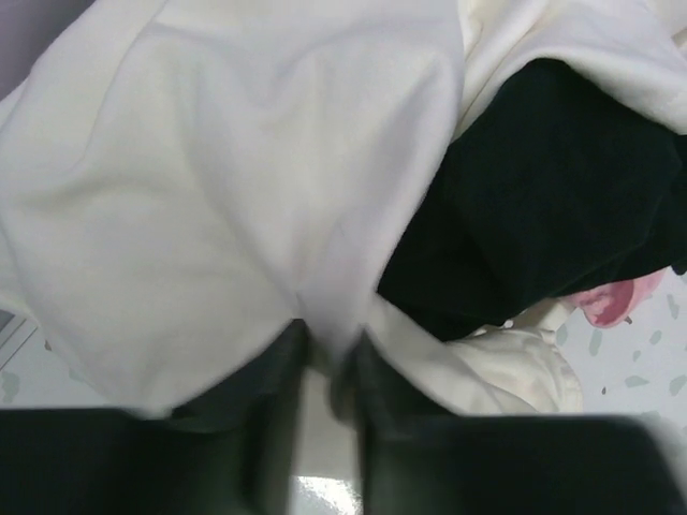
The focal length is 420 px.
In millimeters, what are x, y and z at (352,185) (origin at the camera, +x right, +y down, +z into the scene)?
(1, -26, 143)

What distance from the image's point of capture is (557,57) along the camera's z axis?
0.157 metres

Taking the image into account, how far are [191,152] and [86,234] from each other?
5.0 cm

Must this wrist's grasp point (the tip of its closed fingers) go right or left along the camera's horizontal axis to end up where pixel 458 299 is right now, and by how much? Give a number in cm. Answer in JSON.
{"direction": "right", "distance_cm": 4.9}

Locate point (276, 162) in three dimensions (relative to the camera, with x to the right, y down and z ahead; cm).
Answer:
(-2.6, -3.4, 14.5)

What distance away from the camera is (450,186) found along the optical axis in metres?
0.145

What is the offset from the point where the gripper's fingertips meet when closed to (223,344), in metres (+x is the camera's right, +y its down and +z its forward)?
(-0.040, 0.008, 0.011)

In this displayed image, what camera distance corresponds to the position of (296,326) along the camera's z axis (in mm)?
134

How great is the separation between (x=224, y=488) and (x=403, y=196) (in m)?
0.099

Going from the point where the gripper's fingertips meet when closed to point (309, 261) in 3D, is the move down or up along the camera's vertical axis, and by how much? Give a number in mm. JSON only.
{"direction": "up", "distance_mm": 24}

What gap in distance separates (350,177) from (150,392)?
0.113 meters

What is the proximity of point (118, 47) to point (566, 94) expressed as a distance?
170mm

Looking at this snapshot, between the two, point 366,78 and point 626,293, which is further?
point 626,293

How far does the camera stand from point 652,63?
161 mm

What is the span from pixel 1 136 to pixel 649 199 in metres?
0.238

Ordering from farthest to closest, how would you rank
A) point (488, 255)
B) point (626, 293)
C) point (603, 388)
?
point (603, 388), point (626, 293), point (488, 255)

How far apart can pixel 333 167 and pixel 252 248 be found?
0.040m

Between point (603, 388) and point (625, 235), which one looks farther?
point (603, 388)

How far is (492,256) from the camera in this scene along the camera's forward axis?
5.53 inches

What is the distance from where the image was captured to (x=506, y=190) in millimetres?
142

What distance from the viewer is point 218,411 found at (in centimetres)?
7.2

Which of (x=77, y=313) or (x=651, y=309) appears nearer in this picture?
(x=77, y=313)

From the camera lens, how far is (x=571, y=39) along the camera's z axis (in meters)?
0.159

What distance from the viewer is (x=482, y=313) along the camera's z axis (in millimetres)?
155

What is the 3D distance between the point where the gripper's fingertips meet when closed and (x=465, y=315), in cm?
5.3

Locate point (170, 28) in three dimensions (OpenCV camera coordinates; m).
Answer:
(-0.067, -0.086, 0.153)

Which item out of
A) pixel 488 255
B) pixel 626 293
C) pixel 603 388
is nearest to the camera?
pixel 488 255
